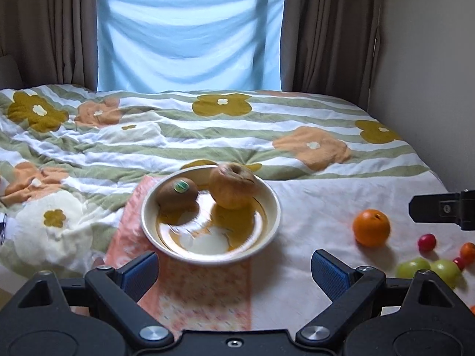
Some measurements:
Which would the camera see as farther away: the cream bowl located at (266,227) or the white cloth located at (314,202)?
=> white cloth
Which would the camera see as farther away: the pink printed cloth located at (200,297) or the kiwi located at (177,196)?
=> kiwi
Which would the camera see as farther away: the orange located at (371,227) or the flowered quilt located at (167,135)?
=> flowered quilt
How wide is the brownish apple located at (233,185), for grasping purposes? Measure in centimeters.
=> 6.9
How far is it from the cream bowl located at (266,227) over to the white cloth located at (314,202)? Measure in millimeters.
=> 115
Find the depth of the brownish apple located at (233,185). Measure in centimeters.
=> 38.3
